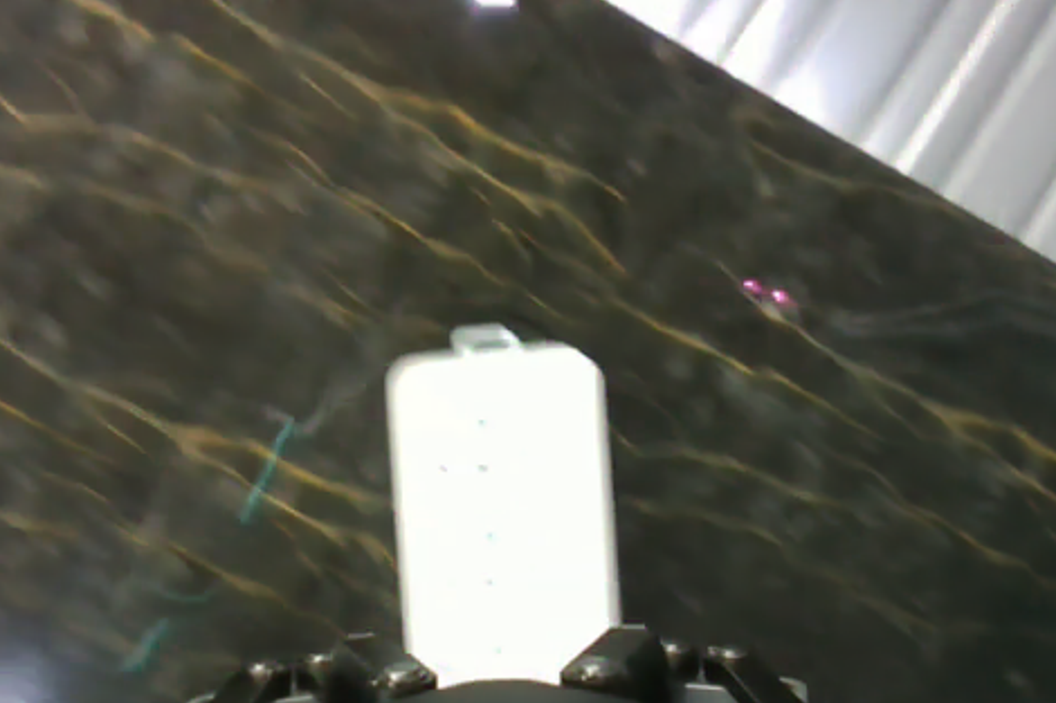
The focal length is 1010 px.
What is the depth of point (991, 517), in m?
0.411
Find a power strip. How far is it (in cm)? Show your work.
Pixel: (497, 398)
Edges: (397, 512), (610, 497)
Apparent size = √((610 - 397)² + (512 - 497)²) = 214 px
Actual size ≈ 7.6 cm
Depth = focal length · actual size / apparent size = 1010 · 7.6 / 214 = 35.9 cm
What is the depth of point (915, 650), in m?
0.410
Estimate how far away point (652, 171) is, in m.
0.391
